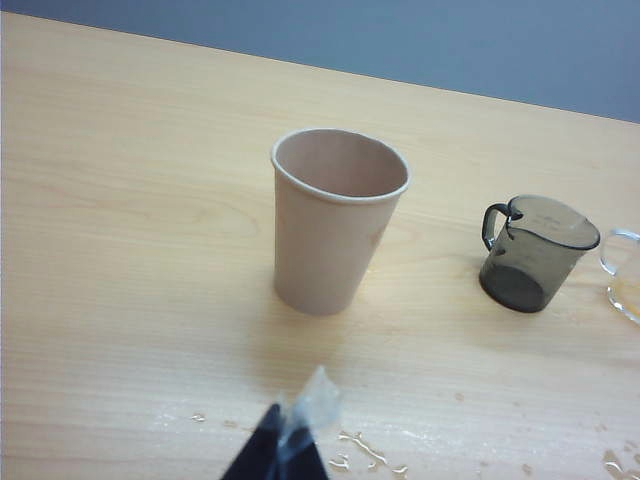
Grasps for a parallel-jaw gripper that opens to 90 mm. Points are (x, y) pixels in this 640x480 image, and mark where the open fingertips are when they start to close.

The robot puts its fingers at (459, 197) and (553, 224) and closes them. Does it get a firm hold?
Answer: No

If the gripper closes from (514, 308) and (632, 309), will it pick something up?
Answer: No

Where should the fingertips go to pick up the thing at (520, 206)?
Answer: [[476, 227], [592, 285]]

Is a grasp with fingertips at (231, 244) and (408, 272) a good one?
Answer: No

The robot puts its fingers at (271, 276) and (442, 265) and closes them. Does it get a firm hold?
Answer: No

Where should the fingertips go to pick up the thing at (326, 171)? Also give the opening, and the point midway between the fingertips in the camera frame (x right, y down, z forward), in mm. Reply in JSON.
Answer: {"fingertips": [[253, 188], [410, 223]], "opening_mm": 90, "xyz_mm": [2, -20, 254]}

